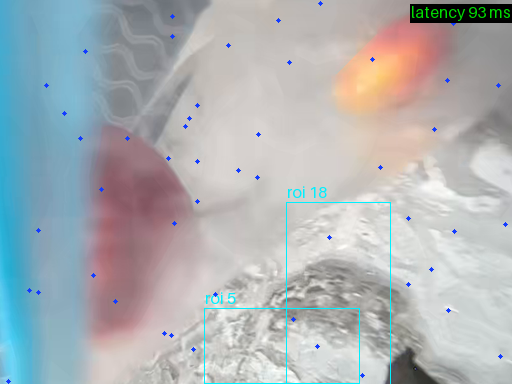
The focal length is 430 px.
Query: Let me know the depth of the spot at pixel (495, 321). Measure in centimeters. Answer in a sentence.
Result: The depth at the spot at pixel (495, 321) is 23.9 cm.
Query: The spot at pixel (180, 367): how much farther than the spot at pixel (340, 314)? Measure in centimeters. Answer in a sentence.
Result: Subtracting the depth of the spot at pixel (340, 314) from that of the spot at pixel (180, 367) gives 9.1 cm.
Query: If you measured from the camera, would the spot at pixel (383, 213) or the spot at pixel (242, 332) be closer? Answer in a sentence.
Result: Of the spot at pixel (242, 332) and the spot at pixel (383, 213), the one nearer the lens is the spot at pixel (383, 213).
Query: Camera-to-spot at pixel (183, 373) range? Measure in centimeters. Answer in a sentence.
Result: The spot at pixel (183, 373) lies at roughly 38.2 cm from the camera.
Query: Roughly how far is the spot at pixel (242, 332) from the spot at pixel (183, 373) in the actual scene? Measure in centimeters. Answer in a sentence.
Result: The spot at pixel (183, 373) lies at a distance from the spot at pixel (242, 332) of about 7.4 cm.
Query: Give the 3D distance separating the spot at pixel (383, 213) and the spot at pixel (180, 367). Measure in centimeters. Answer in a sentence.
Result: As the crow flies, the spot at pixel (383, 213) to the spot at pixel (180, 367) is 21.7 cm.
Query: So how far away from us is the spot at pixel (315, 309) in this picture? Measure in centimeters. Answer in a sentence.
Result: Relative to the camera, the spot at pixel (315, 309) sits at a depth of 31.4 cm.
